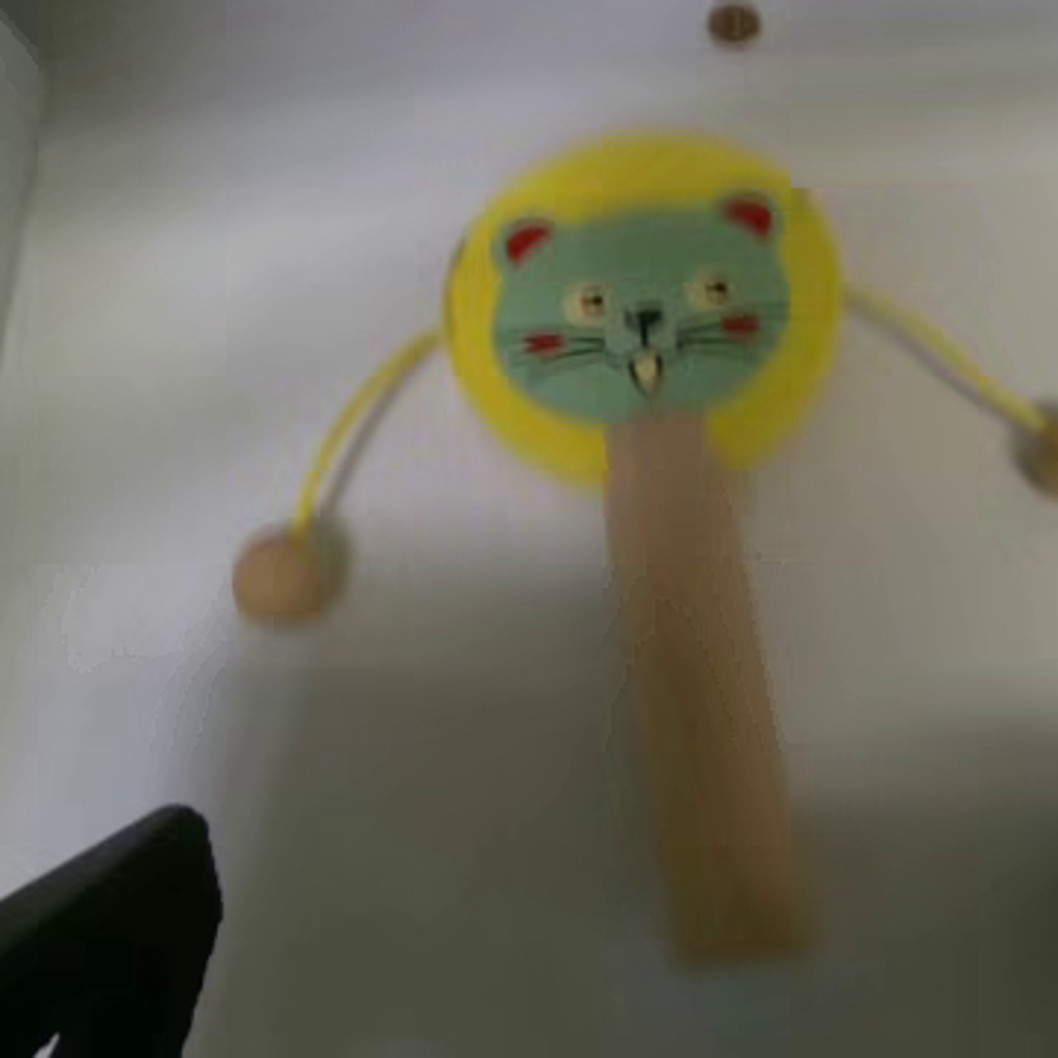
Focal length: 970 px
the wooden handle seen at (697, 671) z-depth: 4.4 inches
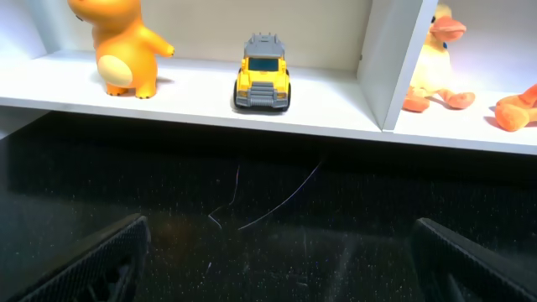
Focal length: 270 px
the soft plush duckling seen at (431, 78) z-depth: 13.1 inches
